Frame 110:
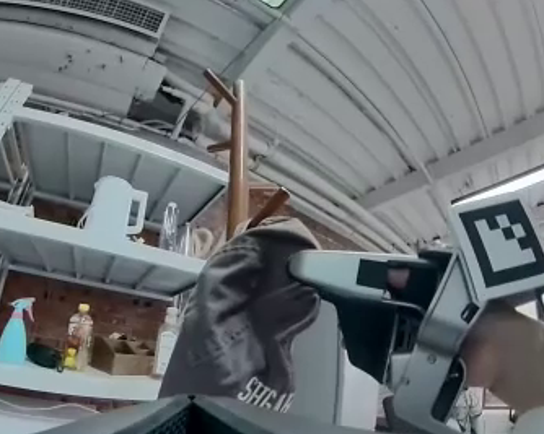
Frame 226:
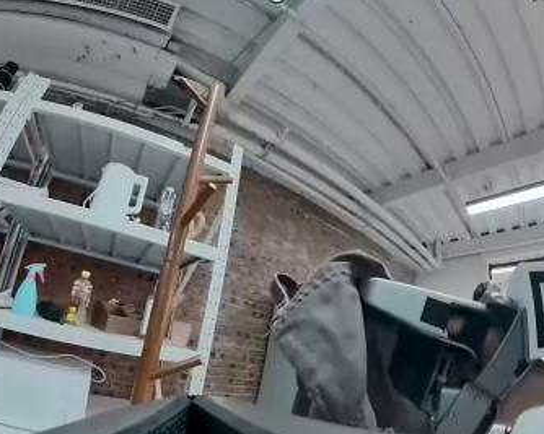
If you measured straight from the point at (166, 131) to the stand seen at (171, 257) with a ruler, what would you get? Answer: 168.9cm.
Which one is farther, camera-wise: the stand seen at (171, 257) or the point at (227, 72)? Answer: The point at (227, 72).
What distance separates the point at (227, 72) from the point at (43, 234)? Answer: 168.4cm.
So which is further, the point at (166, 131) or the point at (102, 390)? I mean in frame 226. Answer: The point at (166, 131).
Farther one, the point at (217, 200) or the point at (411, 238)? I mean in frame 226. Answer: The point at (411, 238).
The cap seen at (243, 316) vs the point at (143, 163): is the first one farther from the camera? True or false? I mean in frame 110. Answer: False.
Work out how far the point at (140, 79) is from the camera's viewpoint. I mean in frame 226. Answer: 141.6cm.
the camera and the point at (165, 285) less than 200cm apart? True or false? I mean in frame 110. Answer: True.
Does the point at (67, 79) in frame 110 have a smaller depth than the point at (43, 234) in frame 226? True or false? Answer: False.
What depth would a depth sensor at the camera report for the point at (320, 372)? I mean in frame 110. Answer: 130.3cm.
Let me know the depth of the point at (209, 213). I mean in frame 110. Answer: 177.2cm.
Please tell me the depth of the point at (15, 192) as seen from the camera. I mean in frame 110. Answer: 83.4cm.
